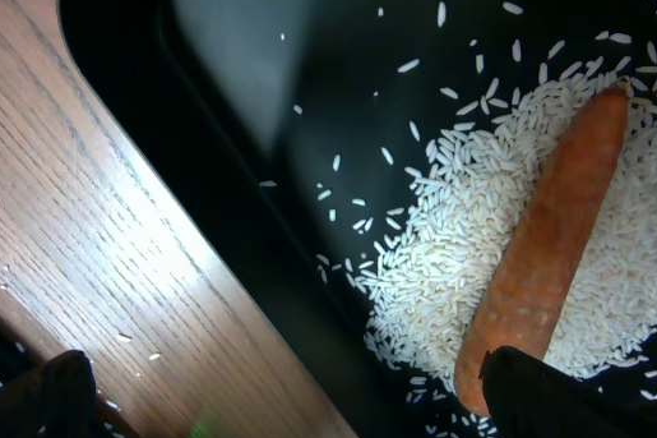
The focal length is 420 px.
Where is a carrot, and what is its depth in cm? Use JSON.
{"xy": [521, 303], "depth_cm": 14.4}
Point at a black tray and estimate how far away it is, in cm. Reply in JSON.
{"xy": [198, 77], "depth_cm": 14.6}
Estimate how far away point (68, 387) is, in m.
0.086
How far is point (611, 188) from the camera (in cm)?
14.3
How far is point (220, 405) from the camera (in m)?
0.221
